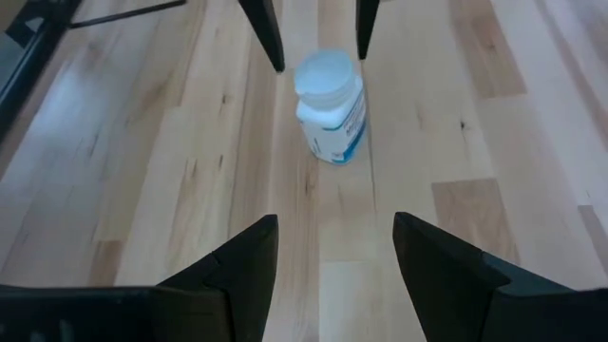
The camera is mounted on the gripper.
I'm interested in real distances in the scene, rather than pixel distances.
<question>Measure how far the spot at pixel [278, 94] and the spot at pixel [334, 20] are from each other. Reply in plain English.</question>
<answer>The spot at pixel [334, 20] lies at a distance from the spot at pixel [278, 94] of about 11.5 cm.</answer>
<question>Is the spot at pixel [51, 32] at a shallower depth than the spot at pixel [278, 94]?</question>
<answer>nope</answer>
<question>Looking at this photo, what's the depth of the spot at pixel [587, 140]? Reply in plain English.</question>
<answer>In camera coordinates, the spot at pixel [587, 140] has a depth of 22.3 cm.</answer>
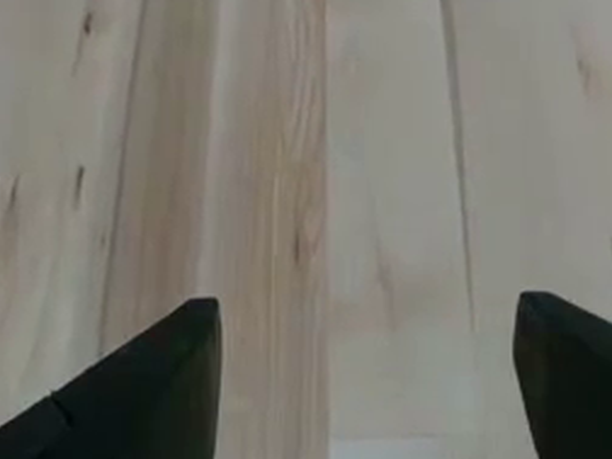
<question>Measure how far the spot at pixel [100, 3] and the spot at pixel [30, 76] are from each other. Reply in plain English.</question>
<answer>The spot at pixel [30, 76] lies at a distance from the spot at pixel [100, 3] of about 4.3 cm.</answer>
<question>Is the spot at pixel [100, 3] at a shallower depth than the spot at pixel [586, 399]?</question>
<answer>nope</answer>
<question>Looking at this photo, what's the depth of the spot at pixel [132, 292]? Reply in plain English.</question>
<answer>In camera coordinates, the spot at pixel [132, 292] has a depth of 26.5 cm.</answer>
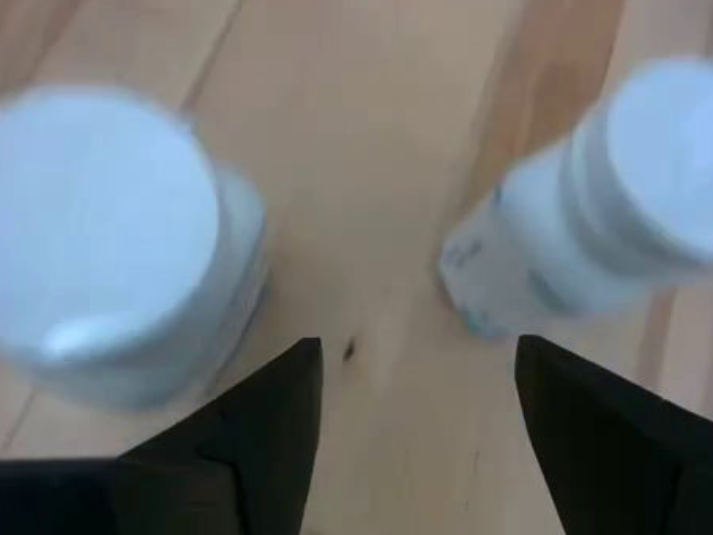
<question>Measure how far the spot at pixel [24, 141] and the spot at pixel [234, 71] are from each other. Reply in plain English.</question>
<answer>The spot at pixel [234, 71] lies at a distance from the spot at pixel [24, 141] of about 10.8 cm.</answer>
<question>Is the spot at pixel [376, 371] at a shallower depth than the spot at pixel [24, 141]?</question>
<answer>nope</answer>
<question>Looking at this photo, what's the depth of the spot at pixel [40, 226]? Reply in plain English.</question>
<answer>In camera coordinates, the spot at pixel [40, 226] has a depth of 6.9 cm.</answer>
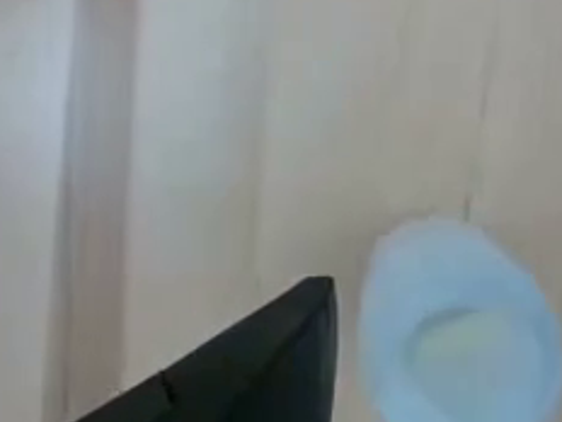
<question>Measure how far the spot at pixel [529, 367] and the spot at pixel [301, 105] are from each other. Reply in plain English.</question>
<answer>The spot at pixel [301, 105] lies at a distance from the spot at pixel [529, 367] of about 8.3 cm.</answer>
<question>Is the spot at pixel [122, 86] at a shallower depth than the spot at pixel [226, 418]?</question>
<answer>nope</answer>
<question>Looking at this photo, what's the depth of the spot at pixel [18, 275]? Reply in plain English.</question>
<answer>In camera coordinates, the spot at pixel [18, 275] has a depth of 18.8 cm.</answer>
